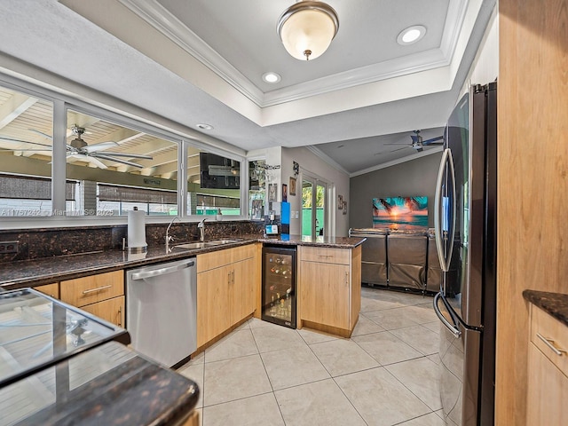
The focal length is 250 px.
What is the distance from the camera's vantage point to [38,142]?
181cm

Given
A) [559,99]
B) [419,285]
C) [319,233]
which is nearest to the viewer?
[559,99]

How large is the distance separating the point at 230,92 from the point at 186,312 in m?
2.00

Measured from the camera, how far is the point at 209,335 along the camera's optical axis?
2230 millimetres

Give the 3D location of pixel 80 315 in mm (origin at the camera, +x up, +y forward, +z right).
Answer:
(-323, 780, -643)

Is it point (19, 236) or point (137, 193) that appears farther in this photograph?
point (137, 193)

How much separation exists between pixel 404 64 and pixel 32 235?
316 centimetres

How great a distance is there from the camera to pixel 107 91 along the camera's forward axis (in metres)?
2.04

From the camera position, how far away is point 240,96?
2486mm

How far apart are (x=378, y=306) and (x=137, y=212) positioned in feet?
9.96

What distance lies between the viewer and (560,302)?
36.3 inches

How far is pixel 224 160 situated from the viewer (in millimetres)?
3621

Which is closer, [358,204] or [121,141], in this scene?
[121,141]

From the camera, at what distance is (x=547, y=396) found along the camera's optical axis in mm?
877

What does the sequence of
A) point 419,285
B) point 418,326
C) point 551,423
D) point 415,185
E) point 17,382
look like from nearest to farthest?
point 17,382 → point 551,423 → point 418,326 → point 419,285 → point 415,185

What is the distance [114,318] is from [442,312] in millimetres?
2025

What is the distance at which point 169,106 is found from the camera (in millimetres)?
2291

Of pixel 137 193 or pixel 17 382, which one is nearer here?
pixel 17 382

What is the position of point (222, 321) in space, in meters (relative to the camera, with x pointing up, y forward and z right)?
(-1.04, 2.38, -0.59)

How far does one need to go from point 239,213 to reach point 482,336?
3.20 m

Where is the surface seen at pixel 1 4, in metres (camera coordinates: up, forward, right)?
(1.01, 1.21, -1.38)

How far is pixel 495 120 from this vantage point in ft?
3.77

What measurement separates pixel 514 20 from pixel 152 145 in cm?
285
